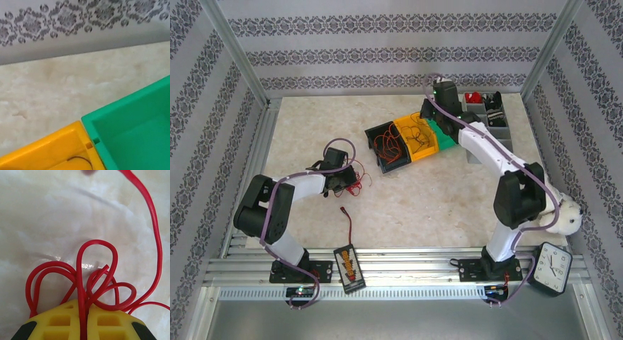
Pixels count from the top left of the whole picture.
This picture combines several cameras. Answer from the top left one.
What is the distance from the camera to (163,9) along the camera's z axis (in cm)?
39.0

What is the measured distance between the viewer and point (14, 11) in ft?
1.25

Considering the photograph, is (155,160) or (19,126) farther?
(19,126)

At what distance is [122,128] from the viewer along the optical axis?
0.33 m

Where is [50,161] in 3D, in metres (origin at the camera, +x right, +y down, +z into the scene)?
(-0.046, 0.102, 0.314)

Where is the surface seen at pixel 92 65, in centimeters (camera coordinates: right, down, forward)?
(1.2, -3.3, 42.5)

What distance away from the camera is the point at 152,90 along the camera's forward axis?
29.2 centimetres

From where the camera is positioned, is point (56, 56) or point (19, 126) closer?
point (19, 126)

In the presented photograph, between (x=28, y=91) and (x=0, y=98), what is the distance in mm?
53

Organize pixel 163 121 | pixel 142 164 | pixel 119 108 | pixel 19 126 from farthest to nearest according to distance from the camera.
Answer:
pixel 19 126, pixel 163 121, pixel 142 164, pixel 119 108

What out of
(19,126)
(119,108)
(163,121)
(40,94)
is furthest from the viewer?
(40,94)

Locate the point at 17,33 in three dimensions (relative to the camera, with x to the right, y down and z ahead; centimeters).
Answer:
(-11.8, -9.0, 41.4)

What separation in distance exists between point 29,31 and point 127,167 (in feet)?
0.88

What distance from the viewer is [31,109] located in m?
0.40

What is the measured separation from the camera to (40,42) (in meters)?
0.43

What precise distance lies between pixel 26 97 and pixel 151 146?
0.21 metres

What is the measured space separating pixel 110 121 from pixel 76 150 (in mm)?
63

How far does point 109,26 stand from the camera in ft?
1.35

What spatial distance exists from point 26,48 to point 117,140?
0.24 meters

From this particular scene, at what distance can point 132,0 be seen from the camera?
37.5cm

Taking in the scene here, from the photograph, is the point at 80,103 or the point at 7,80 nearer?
the point at 80,103

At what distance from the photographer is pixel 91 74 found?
0.41m
